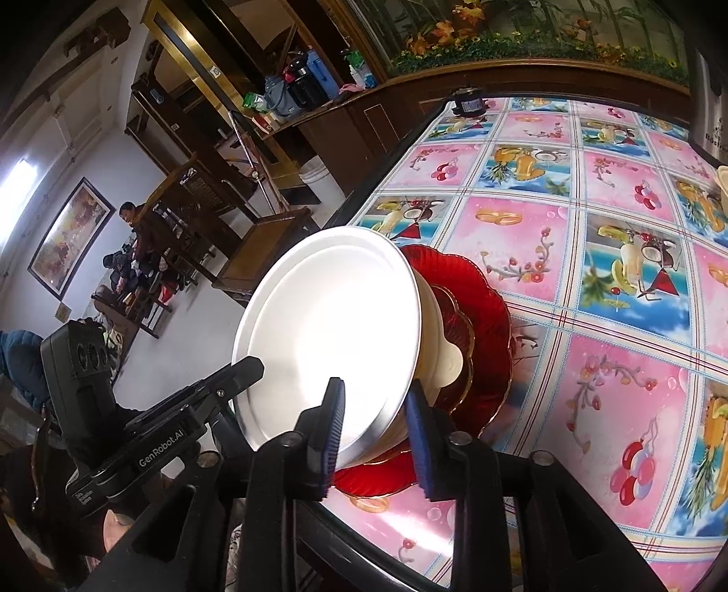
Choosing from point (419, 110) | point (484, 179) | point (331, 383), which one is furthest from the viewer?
point (419, 110)

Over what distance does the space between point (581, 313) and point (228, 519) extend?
0.253 meters

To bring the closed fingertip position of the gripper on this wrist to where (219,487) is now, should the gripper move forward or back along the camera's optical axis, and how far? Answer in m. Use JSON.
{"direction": "back", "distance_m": 0.071}

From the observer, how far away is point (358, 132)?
1.286 meters

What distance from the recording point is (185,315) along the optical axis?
7.608 feet

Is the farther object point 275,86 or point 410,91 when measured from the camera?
point 275,86

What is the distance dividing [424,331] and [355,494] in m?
0.109

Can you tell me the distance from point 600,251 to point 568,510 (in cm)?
25.1

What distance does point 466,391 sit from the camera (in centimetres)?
16.8

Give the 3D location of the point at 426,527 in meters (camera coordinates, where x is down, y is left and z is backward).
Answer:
(0.149, -0.038, -0.151)

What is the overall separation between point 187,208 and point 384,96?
43.91 inches

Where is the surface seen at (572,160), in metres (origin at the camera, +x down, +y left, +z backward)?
(-0.209, -0.274, -0.266)

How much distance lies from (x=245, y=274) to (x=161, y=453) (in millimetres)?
1047

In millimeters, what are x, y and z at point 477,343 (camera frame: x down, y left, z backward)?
(20, -73, -183)

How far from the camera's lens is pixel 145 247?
2136 millimetres

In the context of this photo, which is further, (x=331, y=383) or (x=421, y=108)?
(x=421, y=108)

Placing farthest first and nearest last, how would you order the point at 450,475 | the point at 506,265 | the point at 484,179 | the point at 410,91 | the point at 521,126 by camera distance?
the point at 410,91, the point at 521,126, the point at 484,179, the point at 506,265, the point at 450,475

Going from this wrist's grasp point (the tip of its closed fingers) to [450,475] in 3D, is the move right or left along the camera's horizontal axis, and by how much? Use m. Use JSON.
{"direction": "right", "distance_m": 0.021}

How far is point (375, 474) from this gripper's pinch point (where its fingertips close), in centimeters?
7.2

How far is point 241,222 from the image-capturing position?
2.892 meters

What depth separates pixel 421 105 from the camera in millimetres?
1114

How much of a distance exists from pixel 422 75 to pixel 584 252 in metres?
1.288

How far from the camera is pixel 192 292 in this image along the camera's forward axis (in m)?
2.533

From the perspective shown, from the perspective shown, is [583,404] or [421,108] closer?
[583,404]

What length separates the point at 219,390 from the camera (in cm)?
15.7

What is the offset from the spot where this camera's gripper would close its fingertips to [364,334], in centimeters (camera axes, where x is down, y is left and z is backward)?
(-2.3, 0.5, -4.8)

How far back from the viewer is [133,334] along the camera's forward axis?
282.2cm
